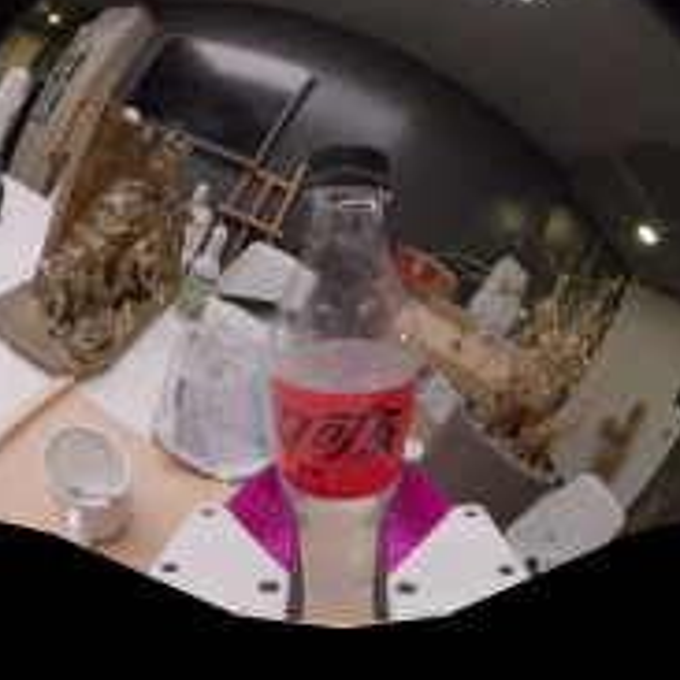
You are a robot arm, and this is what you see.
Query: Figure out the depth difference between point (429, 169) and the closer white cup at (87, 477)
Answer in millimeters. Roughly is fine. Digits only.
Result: 1872
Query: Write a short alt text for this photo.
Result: A gripper with magenta fingers holds a clear bottle with a red label in a cluttered room.
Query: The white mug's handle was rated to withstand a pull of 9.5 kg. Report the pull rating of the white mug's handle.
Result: 9.5 kg
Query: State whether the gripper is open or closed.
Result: Closed around a bottle.
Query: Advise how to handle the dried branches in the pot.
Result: Gently, as they look brittle.
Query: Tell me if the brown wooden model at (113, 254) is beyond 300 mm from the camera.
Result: yes
